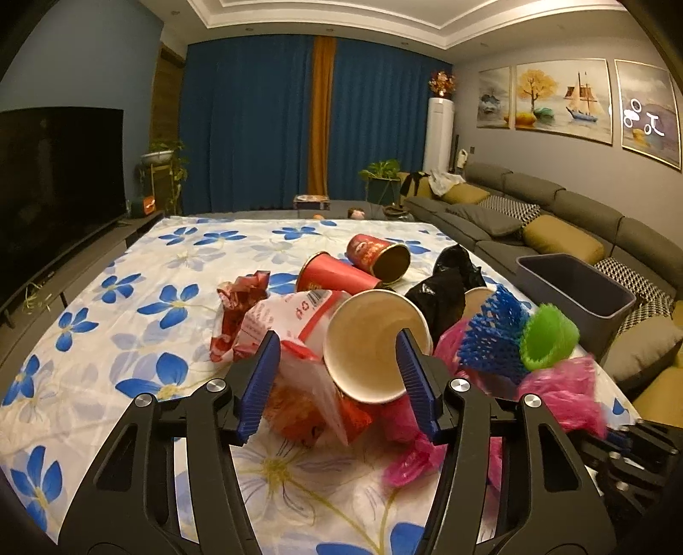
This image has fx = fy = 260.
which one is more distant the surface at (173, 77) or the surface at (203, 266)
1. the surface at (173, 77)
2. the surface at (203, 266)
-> 1.
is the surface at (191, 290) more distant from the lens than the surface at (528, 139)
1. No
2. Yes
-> 1.
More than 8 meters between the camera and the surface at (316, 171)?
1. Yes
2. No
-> 2.
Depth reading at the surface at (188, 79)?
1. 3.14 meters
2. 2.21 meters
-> 2.
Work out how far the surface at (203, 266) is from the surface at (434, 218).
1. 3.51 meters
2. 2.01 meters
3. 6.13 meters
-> 2.
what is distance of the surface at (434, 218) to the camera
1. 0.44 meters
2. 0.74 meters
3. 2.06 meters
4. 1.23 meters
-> 3.
